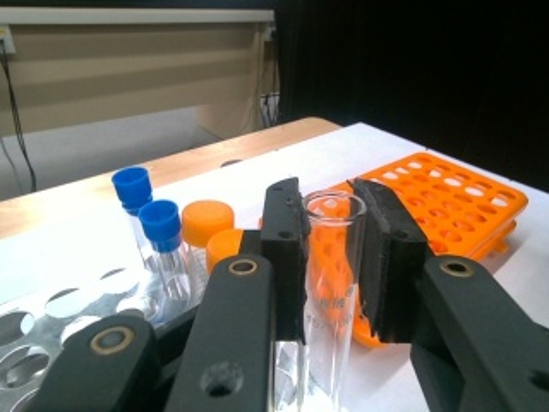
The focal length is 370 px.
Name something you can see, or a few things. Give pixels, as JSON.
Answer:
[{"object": "tube", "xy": [335, 212]}]

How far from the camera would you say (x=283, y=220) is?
0.292 ft

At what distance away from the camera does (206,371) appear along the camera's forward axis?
0.052m

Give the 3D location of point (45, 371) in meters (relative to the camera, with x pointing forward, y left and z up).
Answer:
(0.146, 0.088, -0.064)

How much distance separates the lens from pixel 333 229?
0.088 m

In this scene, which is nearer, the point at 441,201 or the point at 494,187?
the point at 441,201

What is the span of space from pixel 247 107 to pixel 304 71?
548mm

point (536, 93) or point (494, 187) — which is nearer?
point (494, 187)

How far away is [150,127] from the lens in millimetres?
2272

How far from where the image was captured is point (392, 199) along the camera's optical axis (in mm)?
97

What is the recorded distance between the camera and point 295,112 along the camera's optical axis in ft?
4.926

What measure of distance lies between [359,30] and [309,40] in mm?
185

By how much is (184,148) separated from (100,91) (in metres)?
0.653

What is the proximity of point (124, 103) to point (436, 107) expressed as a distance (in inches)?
46.37

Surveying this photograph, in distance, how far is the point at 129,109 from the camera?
154.7cm

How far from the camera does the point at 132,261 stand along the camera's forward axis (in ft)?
1.009

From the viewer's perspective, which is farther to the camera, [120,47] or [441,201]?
[120,47]

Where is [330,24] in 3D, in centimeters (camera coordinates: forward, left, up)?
(135.7, -20.6, 66.5)
